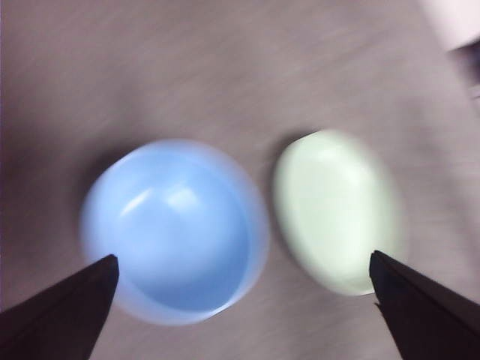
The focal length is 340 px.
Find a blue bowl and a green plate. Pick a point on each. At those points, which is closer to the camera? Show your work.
Blue bowl: pixel (178, 213), depth ≈ 31.7 cm
Green plate: pixel (337, 204), depth ≈ 43.1 cm
Comparison: 31.7 < 43.1
Answer: blue bowl
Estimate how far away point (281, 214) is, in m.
0.369
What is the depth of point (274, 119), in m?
0.424
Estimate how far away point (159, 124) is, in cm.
33.3
